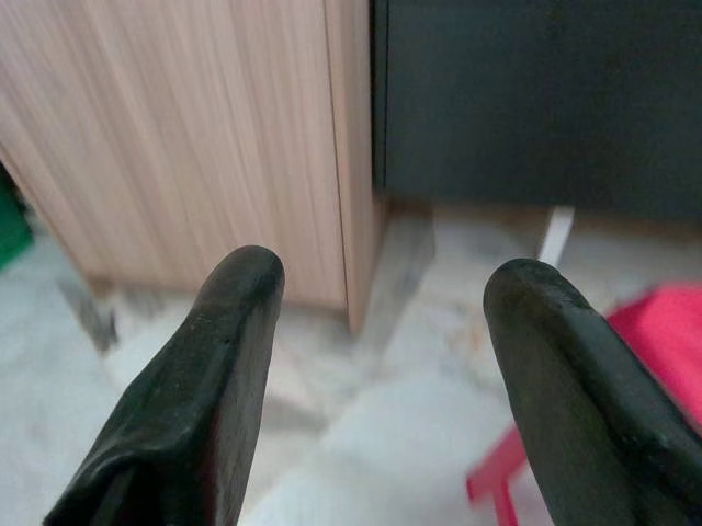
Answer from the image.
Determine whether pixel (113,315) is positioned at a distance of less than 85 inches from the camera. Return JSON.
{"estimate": true}
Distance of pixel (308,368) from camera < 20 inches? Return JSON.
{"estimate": false}
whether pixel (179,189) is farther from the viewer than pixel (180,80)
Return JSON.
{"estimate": true}
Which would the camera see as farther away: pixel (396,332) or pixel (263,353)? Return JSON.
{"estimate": "pixel (396,332)"}
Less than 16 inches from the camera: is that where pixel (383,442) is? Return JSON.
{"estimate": false}
